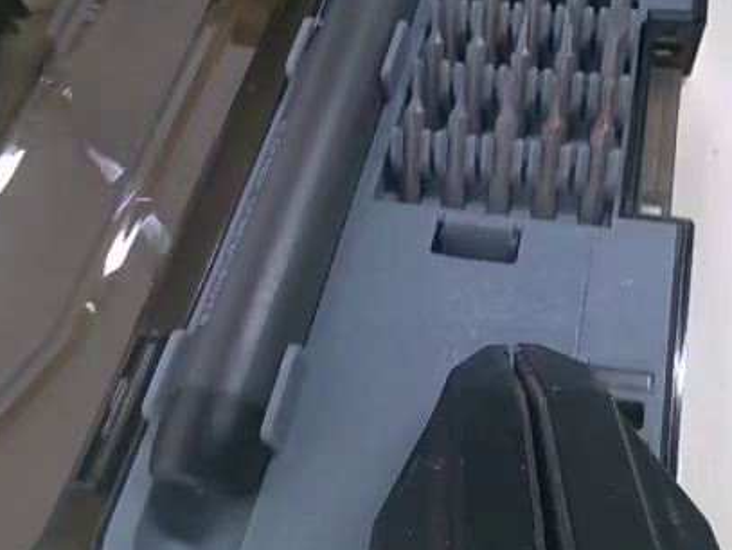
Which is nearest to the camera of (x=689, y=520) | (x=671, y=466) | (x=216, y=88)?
(x=689, y=520)

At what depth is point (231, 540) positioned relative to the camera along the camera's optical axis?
0.318ft

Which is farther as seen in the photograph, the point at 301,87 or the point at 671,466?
the point at 301,87

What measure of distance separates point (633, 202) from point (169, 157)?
0.298 feet

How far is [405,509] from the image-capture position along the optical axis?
0.064m

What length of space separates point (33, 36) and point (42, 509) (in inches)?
4.50

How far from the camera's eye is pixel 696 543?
0.057 m

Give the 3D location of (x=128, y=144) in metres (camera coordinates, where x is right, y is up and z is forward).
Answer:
(-0.048, 0.027, 0.154)

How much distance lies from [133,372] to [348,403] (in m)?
0.037

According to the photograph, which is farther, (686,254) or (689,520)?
(686,254)

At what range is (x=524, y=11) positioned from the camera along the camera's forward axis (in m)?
0.134

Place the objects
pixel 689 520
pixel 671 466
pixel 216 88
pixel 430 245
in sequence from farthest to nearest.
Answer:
pixel 216 88 → pixel 430 245 → pixel 671 466 → pixel 689 520

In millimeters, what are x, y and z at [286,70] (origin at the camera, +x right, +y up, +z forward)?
(-14, 37, 134)

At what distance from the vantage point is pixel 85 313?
0.132 meters

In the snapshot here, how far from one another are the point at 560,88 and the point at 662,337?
48mm

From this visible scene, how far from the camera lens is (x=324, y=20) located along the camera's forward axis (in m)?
0.133

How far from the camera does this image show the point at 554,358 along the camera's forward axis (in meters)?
0.091

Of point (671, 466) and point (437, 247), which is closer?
point (671, 466)

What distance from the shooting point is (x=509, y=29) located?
135 mm

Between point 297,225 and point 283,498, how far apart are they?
4.1 centimetres

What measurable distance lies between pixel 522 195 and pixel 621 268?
0.86 inches

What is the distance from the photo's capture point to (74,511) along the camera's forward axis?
111 mm

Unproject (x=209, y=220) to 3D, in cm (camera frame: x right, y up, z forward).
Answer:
(-2.8, 1.0, 13.4)
